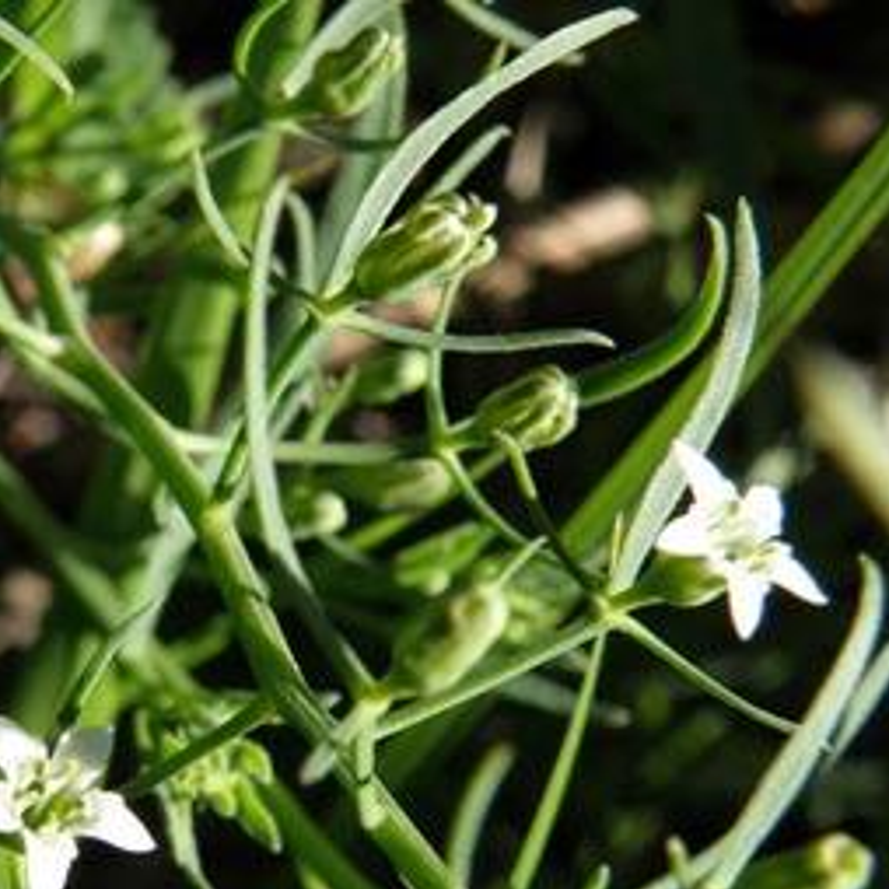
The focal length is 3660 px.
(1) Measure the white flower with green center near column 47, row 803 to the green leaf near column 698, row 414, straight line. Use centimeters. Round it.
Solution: 2 centimeters.
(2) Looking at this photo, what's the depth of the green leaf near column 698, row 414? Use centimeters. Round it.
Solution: 11 centimeters.
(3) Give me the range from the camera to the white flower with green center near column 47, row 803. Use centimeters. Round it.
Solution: 11 centimeters.
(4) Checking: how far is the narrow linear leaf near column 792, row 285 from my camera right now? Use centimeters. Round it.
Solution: 13 centimeters.
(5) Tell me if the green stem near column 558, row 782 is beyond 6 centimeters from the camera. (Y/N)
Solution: Y.
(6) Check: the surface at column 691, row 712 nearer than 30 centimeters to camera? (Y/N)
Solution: Y.
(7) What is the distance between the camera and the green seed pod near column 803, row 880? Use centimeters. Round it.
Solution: 11 centimeters.
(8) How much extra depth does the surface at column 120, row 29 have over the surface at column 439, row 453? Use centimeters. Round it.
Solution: 3 centimeters.
